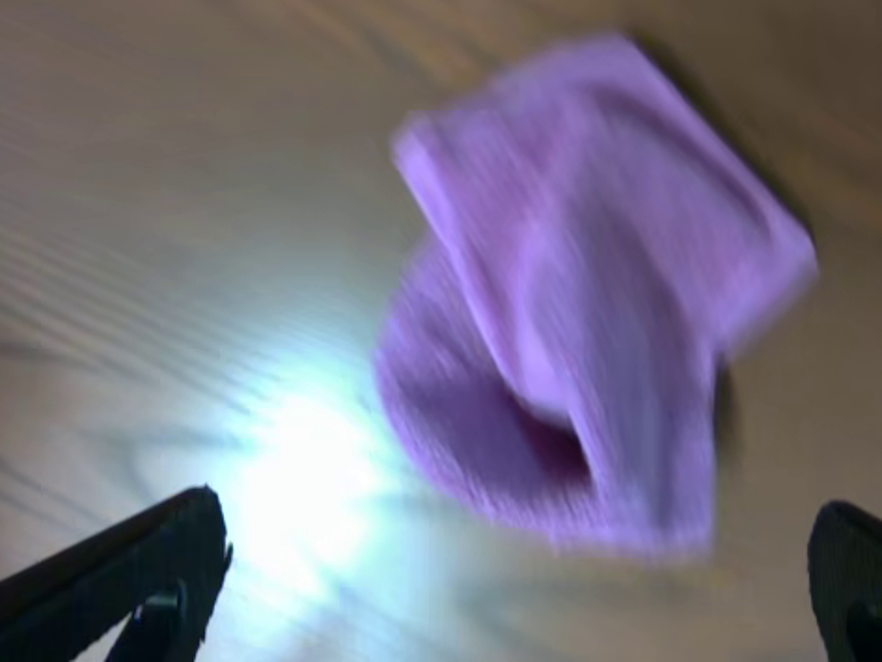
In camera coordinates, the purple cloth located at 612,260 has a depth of 9.6 inches.
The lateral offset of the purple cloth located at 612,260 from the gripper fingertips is 1.5 inches right.
